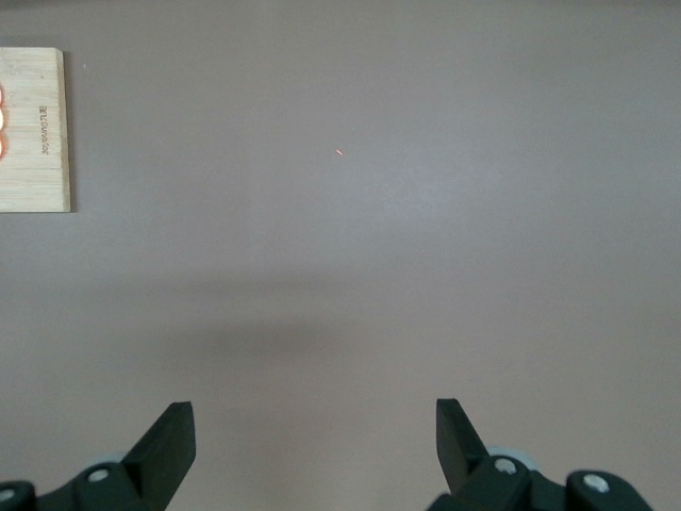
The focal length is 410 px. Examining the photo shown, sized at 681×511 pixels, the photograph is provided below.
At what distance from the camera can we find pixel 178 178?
0.623 m

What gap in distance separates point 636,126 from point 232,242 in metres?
0.636

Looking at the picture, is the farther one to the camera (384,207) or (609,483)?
(384,207)

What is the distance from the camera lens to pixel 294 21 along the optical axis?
604 mm

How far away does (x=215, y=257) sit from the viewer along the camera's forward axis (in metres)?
0.633

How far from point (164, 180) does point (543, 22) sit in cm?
61.2

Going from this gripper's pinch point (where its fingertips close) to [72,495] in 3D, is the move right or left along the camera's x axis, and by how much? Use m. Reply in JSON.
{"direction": "left", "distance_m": 0.054}

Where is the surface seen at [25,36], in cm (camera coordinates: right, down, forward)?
(-47.1, -32.7, 60.6)

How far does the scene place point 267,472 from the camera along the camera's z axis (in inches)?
26.03

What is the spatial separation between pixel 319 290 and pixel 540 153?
39.2 cm

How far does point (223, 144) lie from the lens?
61.9 centimetres

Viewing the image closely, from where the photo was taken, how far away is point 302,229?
62.8 cm

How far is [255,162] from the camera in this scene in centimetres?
62.1

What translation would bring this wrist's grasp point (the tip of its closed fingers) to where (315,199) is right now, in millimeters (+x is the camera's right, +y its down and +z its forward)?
(-31, -147, 461)

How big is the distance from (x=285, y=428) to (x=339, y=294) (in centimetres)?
23.4

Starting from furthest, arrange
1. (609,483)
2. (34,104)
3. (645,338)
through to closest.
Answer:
(645,338), (34,104), (609,483)

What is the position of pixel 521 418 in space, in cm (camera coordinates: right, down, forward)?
(28.5, 25.7, 65.1)

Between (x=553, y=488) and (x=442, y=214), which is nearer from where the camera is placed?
(x=553, y=488)

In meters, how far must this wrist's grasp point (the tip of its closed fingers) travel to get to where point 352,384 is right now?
0.505

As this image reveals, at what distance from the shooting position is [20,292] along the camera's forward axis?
2.088 ft

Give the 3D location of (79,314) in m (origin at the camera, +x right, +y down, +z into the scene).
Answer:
(-0.414, 0.090, 0.640)

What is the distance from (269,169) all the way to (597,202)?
0.501 meters

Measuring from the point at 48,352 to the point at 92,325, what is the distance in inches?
3.34

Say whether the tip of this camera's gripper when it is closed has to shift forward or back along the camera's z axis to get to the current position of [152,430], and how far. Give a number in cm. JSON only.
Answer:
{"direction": "back", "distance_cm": 3.0}

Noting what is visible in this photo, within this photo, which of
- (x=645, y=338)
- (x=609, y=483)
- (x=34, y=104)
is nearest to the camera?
(x=609, y=483)

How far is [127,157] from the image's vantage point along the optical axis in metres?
0.620
